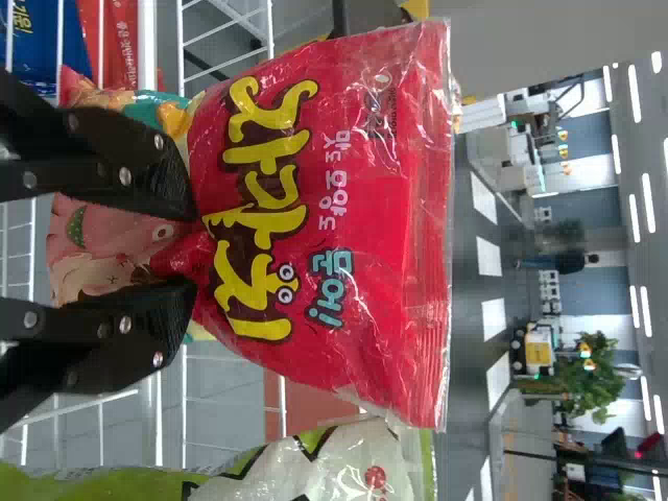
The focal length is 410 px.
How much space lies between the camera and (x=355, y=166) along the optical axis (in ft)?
0.456

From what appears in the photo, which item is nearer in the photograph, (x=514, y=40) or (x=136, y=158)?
(x=136, y=158)

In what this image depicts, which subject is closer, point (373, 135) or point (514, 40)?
point (373, 135)

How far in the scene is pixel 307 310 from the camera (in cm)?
14.3

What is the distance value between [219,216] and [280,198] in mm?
24

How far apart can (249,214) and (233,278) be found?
0.024m

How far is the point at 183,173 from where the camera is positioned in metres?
0.151

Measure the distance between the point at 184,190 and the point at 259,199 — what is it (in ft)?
0.092

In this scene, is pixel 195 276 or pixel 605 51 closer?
pixel 195 276

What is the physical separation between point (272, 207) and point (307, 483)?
4.47 inches

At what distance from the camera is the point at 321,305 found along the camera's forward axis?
5.59 inches

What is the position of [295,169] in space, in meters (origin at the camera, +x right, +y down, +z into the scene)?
(-0.015, -0.027, 0.144)

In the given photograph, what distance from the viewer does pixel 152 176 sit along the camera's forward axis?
0.450ft

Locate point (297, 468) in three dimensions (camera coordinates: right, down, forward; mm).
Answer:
(-17, 93, 172)

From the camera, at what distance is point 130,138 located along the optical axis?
0.128 meters

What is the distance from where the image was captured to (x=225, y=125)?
0.154 metres

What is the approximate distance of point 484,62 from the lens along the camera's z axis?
5.634ft

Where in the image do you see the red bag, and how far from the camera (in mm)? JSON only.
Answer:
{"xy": [355, 210], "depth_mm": 139}
